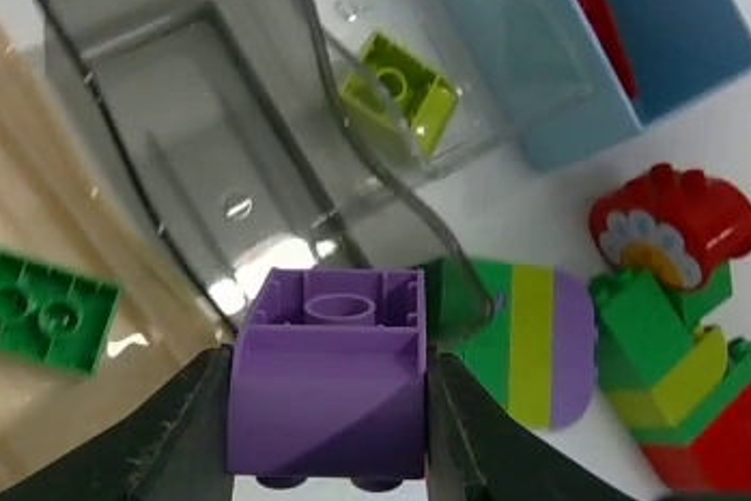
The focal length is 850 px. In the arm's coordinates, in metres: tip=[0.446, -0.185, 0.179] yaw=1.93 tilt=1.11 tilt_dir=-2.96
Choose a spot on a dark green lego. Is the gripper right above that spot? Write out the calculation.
Dark green lego: pixel (41, 312)
Spot straight below the gripper: (329, 370)
Gap right in the image ≈ -0.052 m
Gap up in the image ≈ 0.029 m
Image right, in the arm's axes = (cos(yaw), sin(yaw)) = (cos(1.93), sin(1.93)) = (-0.352, 0.936)
Image up, in the arm's axes = (-sin(yaw), cos(yaw)) = (-0.936, -0.352)
Move = gap right * image right + gap up * image up = -0.052 * (-0.352, 0.936) + 0.029 * (-0.936, -0.352) = (-0.009, -0.059) m
Target = tip + move = (0.446, -0.185) + (-0.009, -0.059) = (0.437, -0.244) m
Length of the move = sqrt((-0.009)^2 + (-0.059)^2) = 0.060 m
Lined up (within 0.02 m)? 0.060 >= 0.02, so no
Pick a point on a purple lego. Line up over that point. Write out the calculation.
Purple lego: pixel (328, 370)
Spot straight below the gripper: (329, 370)
Gap right in the image ≈ -0.005 m
Gap up in the image ≈ -0.001 m
Image right, in the arm's axes = (cos(yaw), sin(yaw)) = (cos(1.93), sin(1.93)) = (-0.352, 0.936)
Image up, in the arm's axes = (-sin(yaw), cos(yaw)) = (-0.936, -0.352)
Move = gap right * image right + gap up * image up = -0.005 * (-0.352, 0.936) + (-0.001) * (-0.936, -0.352) = (0.003, -0.004) m
Target = tip + move = (0.446, -0.185) + (0.003, -0.004) = (0.449, -0.189) m
Length of the move = sqrt(0.003^2 + (-0.004)^2) = 0.005 m
Lined up before the move (within 0.02 m)? 0.005 < 0.02, so yes
